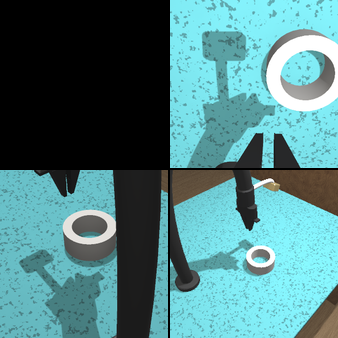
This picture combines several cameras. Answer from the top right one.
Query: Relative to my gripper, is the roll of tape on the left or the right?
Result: Right!
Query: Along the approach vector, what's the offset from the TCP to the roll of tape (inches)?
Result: 5.2 inches ahead.
